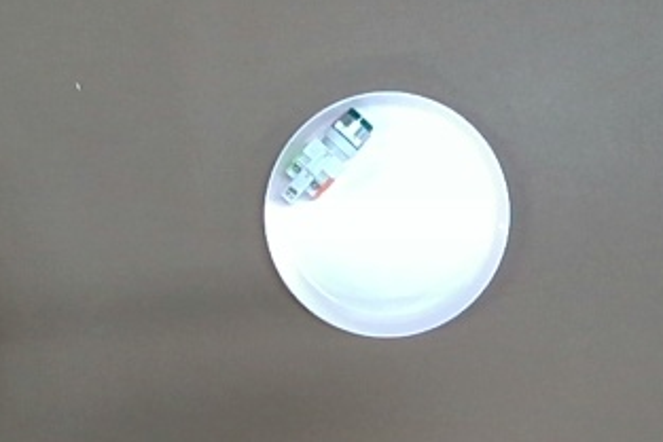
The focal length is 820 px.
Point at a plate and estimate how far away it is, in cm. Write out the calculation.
Pixel: (401, 242)
Endpoints: (300, 301), (474, 128)
Size in pixels = √((474 - 300)² + (301 - 128)²) = 245 px
Real size ≈ 18.5 cm
Distance = focal length × real size / size in pixels = 820 × 18.5 / 245 = 61.9 cm
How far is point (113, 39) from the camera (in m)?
0.623
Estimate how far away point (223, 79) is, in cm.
62.5
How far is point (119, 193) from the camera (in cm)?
64.0
